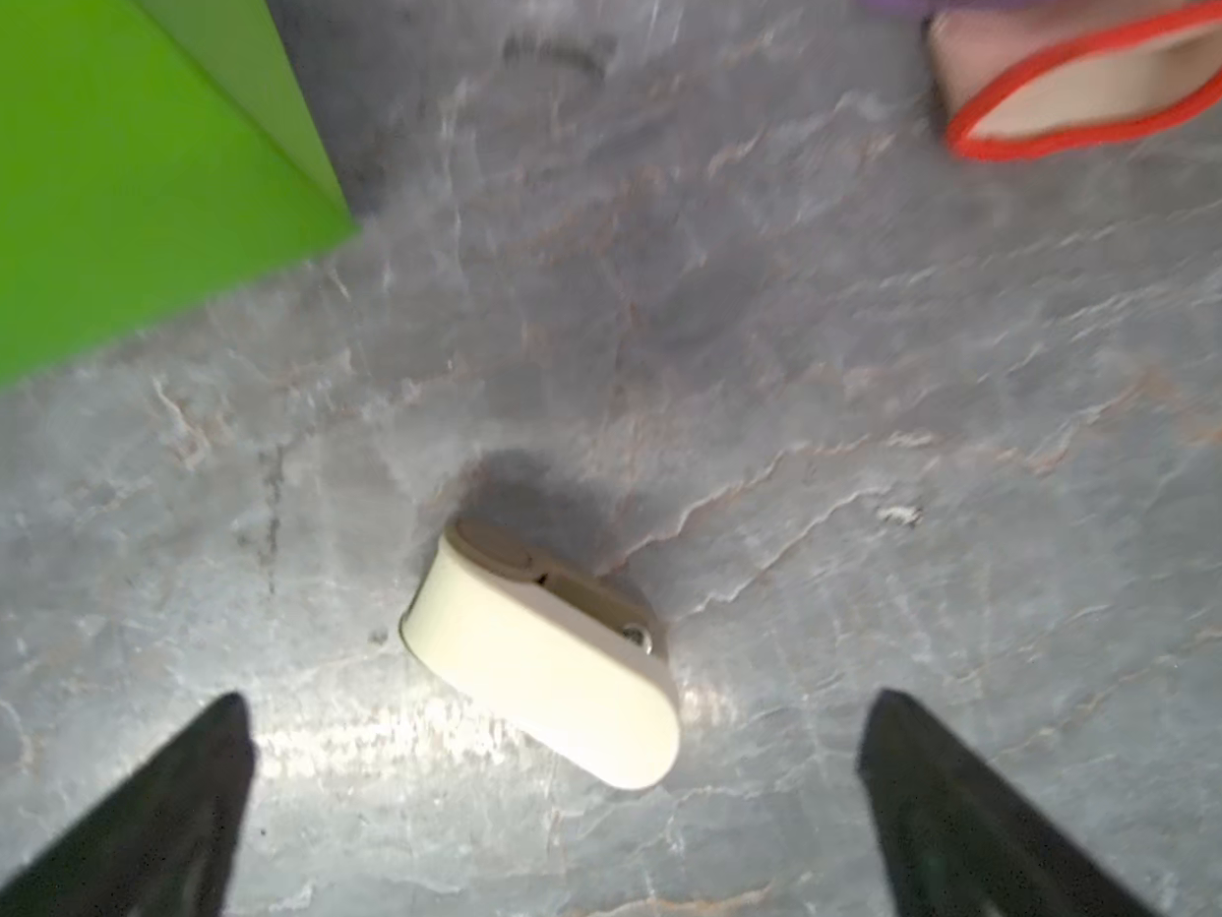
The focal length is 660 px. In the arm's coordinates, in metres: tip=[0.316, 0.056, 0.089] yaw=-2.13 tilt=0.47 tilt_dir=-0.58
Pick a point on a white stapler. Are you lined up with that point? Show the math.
White stapler: at (516, 629)
Spot straight below the gripper: (557, 602)
Offset right in the picture: about -0.009 m
Offset up in the picture: about -0.004 m
Picture right, in the arm's axes = (cos(yaw), sin(yaw)) = (cos(-2.13), sin(-2.13)) = (-0.531, -0.848)
Picture up, in the arm's axes = (-sin(yaw), cos(yaw)) = (0.848, -0.531)
Move = offset right * picture right + offset up * picture up = -0.009 * (-0.531, -0.848) + (-0.004) * (0.848, -0.531) = (0.001, 0.010) m
New position = tip + move = (0.316, 0.056) + (0.001, 0.010) = (0.317, 0.066) m
Distance to move = sqrt(0.001^2 + 0.010^2) = 0.010 m
Lined up (within 0.02 m)? 0.010 < 0.02, so yes
